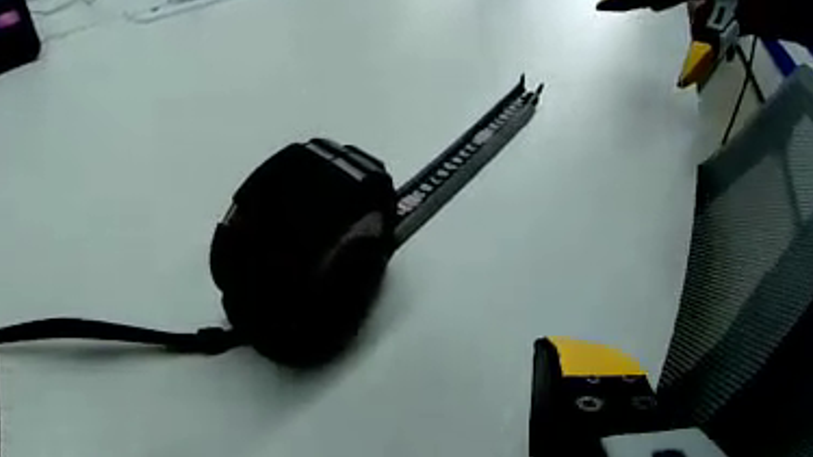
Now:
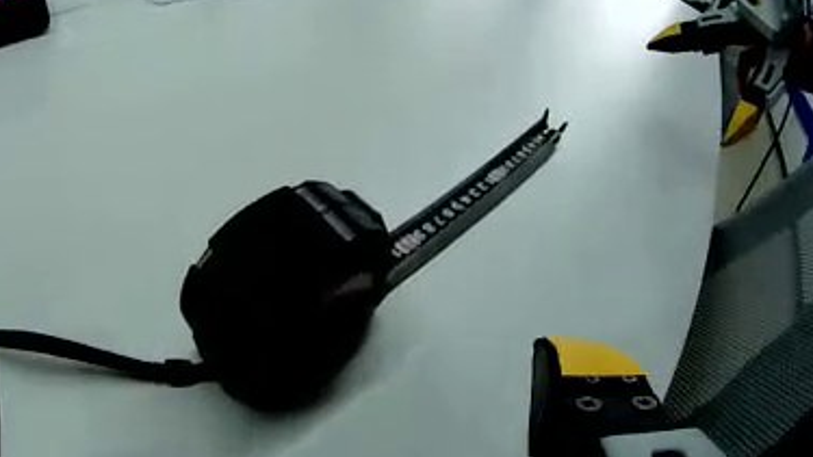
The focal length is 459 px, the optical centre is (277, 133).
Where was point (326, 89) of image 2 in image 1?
[312, 81]
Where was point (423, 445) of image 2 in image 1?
[453, 384]
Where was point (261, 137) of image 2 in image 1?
[257, 128]
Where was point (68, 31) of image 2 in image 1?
[58, 55]
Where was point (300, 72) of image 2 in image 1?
[285, 68]
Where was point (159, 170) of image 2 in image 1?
[165, 166]
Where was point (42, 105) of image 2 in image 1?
[44, 122]
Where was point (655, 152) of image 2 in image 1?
[633, 105]
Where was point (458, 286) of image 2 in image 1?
[462, 238]
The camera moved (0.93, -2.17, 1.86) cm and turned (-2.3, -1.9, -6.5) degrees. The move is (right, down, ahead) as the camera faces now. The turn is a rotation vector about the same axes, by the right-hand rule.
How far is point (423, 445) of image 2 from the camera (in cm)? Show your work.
In image 1: (453, 384)
Lens distortion: too large to triangulate
Depth by eye ≈ 16.8 cm
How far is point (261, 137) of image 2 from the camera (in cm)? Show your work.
In image 1: (257, 128)
Lens distortion: small
Without the rotation = (257, 128) rotated by (2.3, 1.9, 6.5) degrees = (274, 108)
Parallax in y = 108 − 137 = -29 px
Pixels from centre = 108 − 133 = -25 px
Depth = (focal length × move down − pixels from centre × move ahead) ÷ parallax = (459 × (-2.17) − (-25) × 1.86) ÷ (-29) = (-996.03 − (-46.5)) ÷ (-29) = -949.53 ÷ (-29) = 32.7 cm
